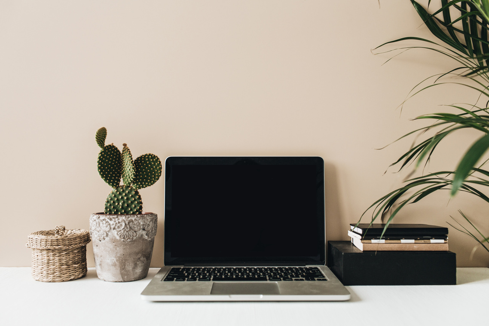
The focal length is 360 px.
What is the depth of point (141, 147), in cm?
78.4
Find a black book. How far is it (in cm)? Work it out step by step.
Location: (397, 230)
Edges: (350, 229), (447, 230)
Size in the image = √((447 − 350)² + (230 − 229)²) = 97 px
Physical size ≈ 18.2 cm
Distance from the camera = focal length × physical size ÷ size in the image = 360 × 18.2 ÷ 97 = 67.5 cm
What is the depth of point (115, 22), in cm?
79.0
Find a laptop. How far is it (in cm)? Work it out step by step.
Location: (244, 231)
Edges: (165, 228), (323, 234)
Size in the image = √((323 − 165)² + (234 − 228)²) = 158 px
Physical size ≈ 32.3 cm
Distance from the camera = focal length × physical size ÷ size in the image = 360 × 32.3 ÷ 158 = 73.6 cm
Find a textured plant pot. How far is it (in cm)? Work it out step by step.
Location: (123, 245)
Edges: (113, 281), (130, 215)
Size in the image = √((130 − 113)² + (281 − 215)²) = 68 px
Physical size ≈ 12.6 cm
Distance from the camera = focal length × physical size ÷ size in the image = 360 × 12.6 ÷ 68 = 66.7 cm
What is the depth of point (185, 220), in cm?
72.6
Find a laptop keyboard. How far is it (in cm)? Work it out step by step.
Location: (245, 274)
Edges: (166, 275), (322, 274)
Size in the image = √((322 − 166)² + (275 − 274)²) = 156 px
Physical size ≈ 28.5 cm
Distance from the camera = focal length × physical size ÷ size in the image = 360 × 28.5 ÷ 156 = 65.8 cm
